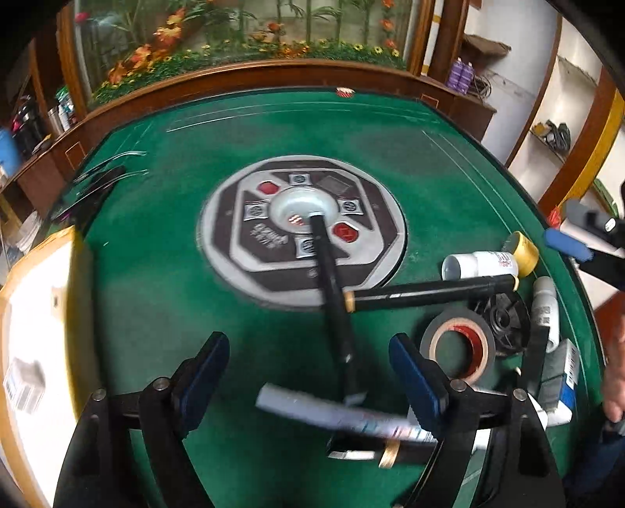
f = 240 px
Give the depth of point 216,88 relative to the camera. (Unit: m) 0.803 meters.
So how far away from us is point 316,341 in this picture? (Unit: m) 0.153 meters.
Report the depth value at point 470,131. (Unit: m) 1.057 meters.
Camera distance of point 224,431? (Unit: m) 0.116 meters.
